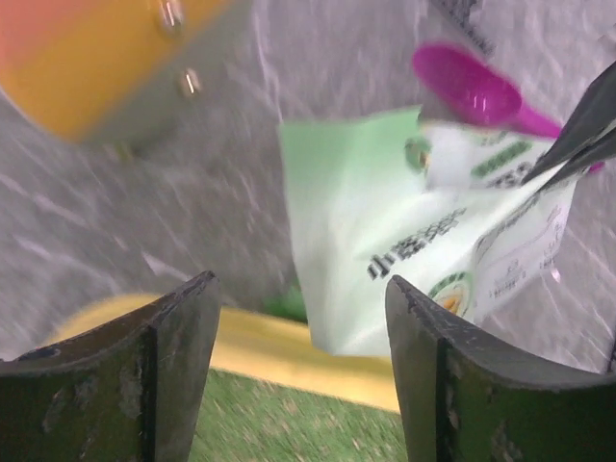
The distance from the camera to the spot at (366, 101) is 44.7 cm.
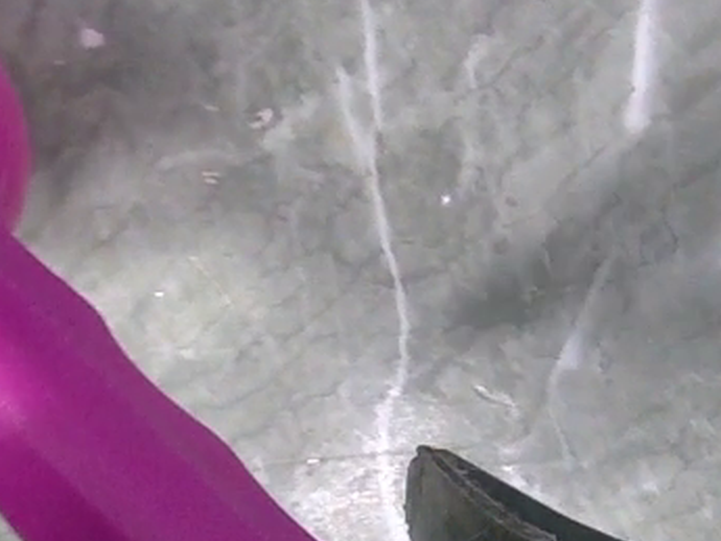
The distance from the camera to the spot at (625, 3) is 16.0 cm.
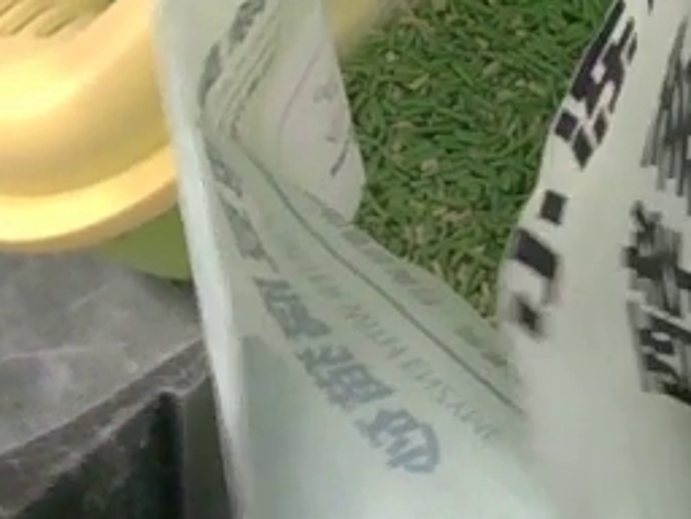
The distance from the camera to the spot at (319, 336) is 13.8 cm.
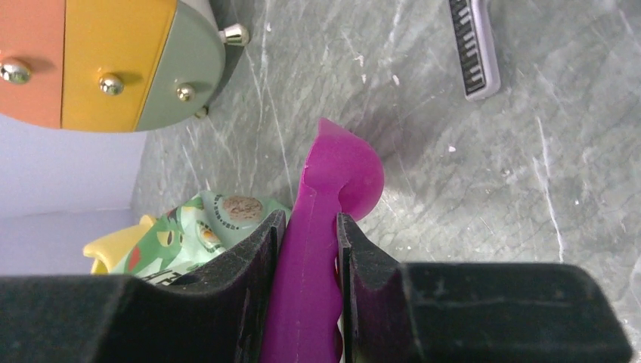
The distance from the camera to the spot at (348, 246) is 10.3 cm.
